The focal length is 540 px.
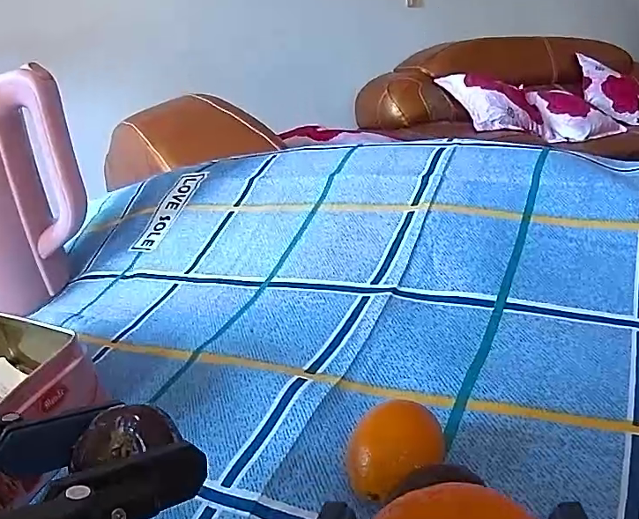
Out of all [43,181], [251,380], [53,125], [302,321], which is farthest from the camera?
[43,181]

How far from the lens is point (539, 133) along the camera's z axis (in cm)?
216.4

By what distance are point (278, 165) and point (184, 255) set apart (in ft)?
0.369

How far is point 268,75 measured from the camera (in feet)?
7.964

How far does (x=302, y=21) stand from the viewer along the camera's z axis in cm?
240.7

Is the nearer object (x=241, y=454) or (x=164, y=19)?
(x=241, y=454)

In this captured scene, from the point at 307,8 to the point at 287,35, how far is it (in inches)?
6.57

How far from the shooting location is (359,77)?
2608mm

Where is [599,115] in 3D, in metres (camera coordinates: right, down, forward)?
(1.286, -0.753, 2.304)

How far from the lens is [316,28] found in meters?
2.450

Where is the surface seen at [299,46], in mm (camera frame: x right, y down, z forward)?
(-139, -1015, 2445)

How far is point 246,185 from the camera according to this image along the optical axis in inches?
18.16

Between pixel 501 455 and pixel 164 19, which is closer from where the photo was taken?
pixel 501 455

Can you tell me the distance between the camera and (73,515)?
0.358 feet

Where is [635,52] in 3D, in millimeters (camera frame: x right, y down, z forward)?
(2143, -1645, 3278)

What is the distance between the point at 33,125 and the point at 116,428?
0.387 meters

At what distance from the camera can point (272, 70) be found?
7.964 ft

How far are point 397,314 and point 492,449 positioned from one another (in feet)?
0.366

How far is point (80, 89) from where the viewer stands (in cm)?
208.8

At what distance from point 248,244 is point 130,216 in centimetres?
18.2

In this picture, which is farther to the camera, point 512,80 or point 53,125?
point 512,80

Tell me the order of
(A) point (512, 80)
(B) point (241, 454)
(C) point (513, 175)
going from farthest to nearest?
1. (A) point (512, 80)
2. (C) point (513, 175)
3. (B) point (241, 454)

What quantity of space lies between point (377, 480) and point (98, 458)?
0.312 ft
